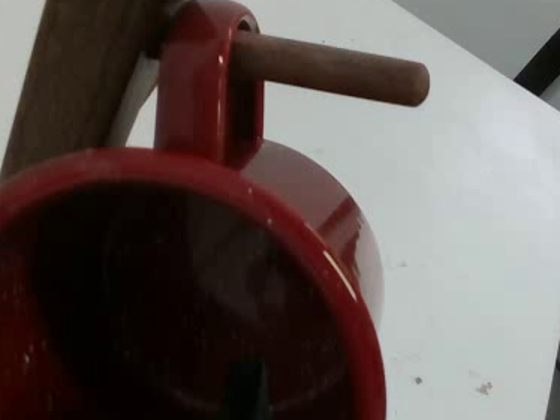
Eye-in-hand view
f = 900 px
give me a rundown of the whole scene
A glossy red mug fills the lower left, with its dark inside facing the camera. A round wooden peg passes through its handle, next to a thicker piece of wood at the upper left. Behind it is a white surface with a few small marks.
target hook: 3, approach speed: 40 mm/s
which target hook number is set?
Hook 3
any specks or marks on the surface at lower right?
Yes, a few small ones.
How far away from the viewer does the round wooden peg seen at (327, 63) sit? Tell me briefly.
Looks like 190 mm.
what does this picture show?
A close-up of a red mug with a wooden peg through its handle, over a white surface.
